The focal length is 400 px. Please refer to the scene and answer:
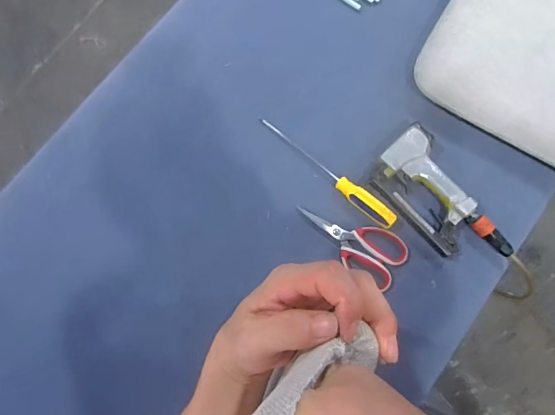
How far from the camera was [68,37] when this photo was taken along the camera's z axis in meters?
1.646

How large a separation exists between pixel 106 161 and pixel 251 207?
10.26 inches

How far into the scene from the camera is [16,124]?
1.520 m

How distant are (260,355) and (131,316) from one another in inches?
17.38

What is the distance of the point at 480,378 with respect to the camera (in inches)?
50.37

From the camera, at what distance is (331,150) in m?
0.694

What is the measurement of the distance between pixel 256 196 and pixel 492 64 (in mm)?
445

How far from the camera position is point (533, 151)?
2.137 feet

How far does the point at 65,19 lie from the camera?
167.8cm

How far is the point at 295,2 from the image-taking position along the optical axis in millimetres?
762

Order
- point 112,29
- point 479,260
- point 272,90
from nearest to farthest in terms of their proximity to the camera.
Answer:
point 479,260 < point 272,90 < point 112,29

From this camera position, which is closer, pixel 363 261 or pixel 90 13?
pixel 363 261

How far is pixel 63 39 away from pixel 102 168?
4.209ft

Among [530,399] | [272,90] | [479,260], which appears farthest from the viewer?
[530,399]

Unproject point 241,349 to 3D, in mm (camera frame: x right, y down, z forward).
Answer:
(-25, 98, 277)

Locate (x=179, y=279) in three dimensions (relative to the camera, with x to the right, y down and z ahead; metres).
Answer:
(-0.161, 0.119, 0.662)

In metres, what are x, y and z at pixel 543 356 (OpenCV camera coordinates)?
(0.851, 0.478, 1.280)

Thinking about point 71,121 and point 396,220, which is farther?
point 71,121

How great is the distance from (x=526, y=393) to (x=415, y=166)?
103.9 centimetres

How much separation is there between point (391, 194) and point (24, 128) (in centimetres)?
146.8

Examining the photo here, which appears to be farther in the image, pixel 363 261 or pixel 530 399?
pixel 530 399

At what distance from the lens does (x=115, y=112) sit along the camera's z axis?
709mm

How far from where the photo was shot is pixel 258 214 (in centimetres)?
68.0
